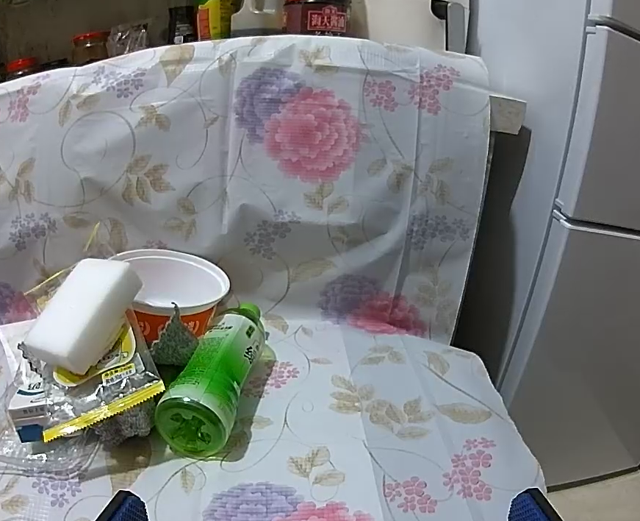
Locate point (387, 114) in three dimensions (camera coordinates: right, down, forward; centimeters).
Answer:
(7.7, -17.5, 51.3)

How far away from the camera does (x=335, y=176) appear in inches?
20.72

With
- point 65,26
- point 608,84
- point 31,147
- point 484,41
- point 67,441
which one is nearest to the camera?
point 67,441

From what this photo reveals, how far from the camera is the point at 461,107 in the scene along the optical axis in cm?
50.7

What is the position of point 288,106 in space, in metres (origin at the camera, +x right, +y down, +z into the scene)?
(-0.037, -0.183, 0.513)

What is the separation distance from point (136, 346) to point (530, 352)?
53.8 centimetres

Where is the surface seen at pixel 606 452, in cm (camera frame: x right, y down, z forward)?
(62.8, 37.8, 77.2)

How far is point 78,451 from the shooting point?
34.2 cm

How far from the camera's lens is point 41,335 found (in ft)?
1.086

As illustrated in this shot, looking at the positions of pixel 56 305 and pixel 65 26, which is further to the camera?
pixel 65 26

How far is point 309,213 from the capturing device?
53.3 centimetres

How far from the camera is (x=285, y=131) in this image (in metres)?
0.516

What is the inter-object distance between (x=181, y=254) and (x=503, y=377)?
0.531 meters

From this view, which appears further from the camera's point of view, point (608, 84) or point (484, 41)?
point (484, 41)

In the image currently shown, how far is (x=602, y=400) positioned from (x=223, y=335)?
0.684 m

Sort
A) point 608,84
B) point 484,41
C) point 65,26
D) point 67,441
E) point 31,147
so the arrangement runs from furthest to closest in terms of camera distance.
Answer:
point 65,26 > point 484,41 > point 31,147 > point 608,84 > point 67,441

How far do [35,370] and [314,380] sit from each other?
0.976ft

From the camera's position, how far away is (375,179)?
525 millimetres

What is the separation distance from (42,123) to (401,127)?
0.433 metres

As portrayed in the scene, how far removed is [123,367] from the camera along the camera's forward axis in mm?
340

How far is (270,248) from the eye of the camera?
551mm

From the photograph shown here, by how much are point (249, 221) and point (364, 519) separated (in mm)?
353
